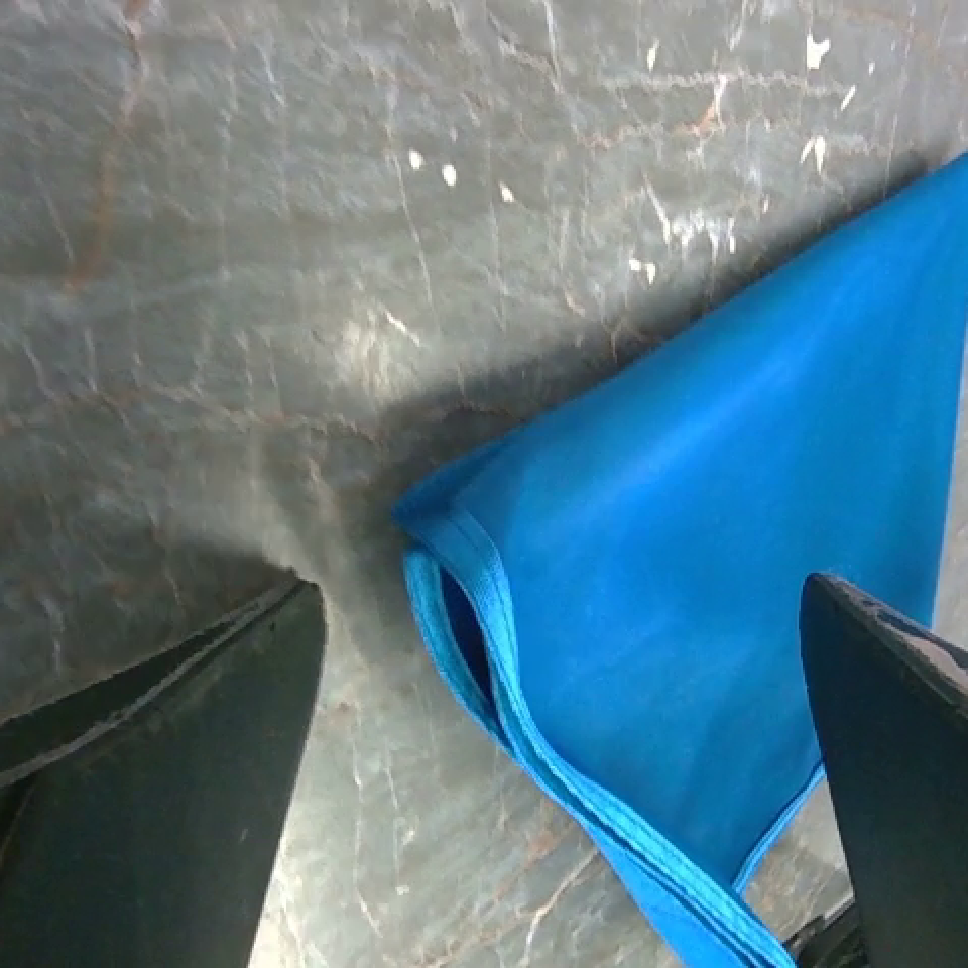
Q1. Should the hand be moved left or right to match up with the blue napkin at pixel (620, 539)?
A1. Right.

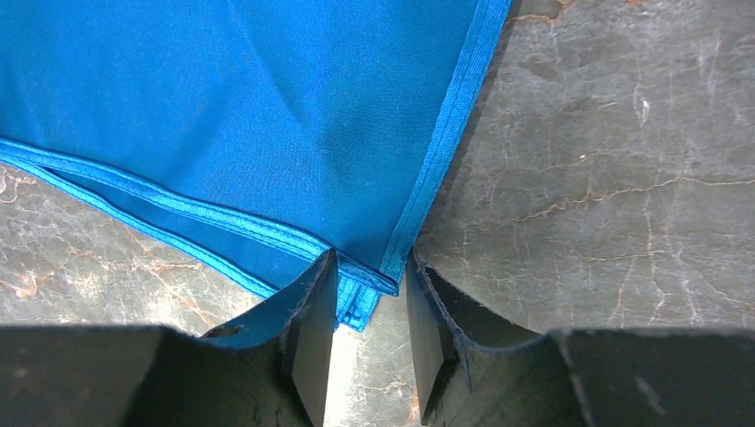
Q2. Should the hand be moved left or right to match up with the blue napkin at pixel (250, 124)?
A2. Left.

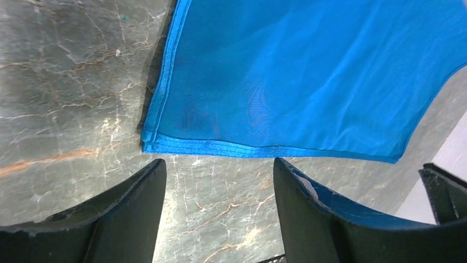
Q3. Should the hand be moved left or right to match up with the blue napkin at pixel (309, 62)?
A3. Right.

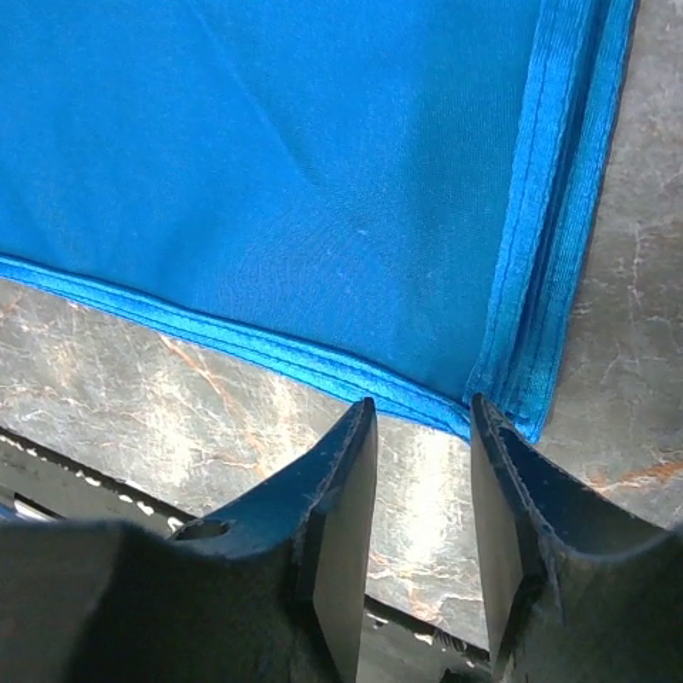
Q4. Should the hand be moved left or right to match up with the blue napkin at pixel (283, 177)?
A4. Left.

